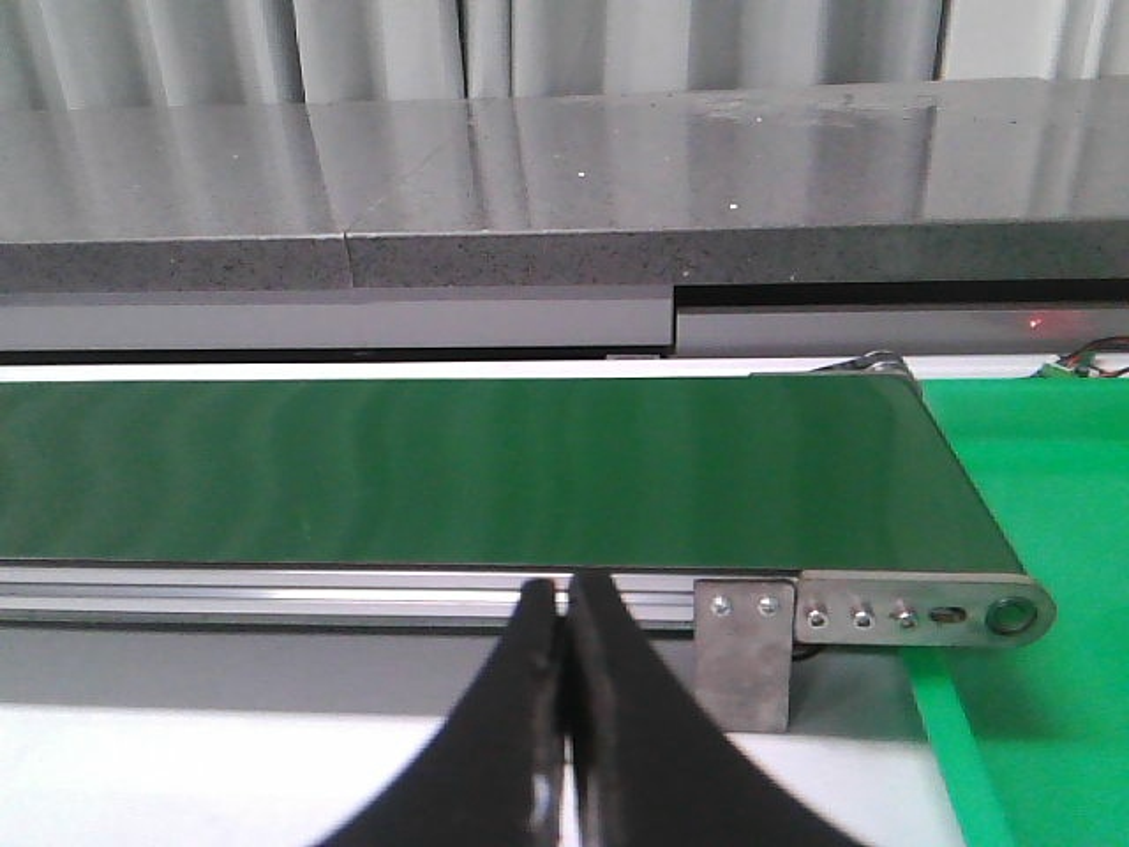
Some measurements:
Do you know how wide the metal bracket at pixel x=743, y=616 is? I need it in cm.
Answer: Approx. 3.4 centimeters.
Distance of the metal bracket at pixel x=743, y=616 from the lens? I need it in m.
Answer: Approx. 0.303 meters.
